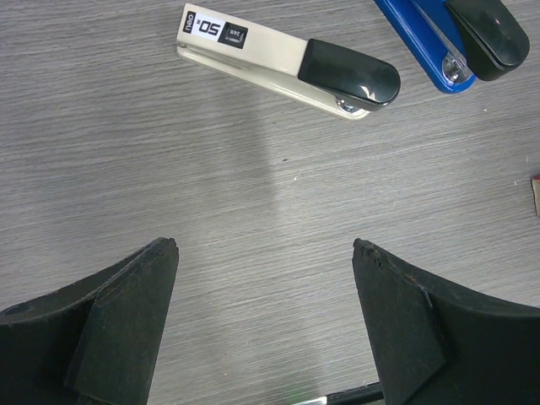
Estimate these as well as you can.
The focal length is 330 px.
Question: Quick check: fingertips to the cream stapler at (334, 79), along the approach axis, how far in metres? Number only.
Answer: 0.106

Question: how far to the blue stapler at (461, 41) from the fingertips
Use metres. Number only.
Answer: 0.192

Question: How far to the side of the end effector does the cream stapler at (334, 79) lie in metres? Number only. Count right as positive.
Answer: 0.043

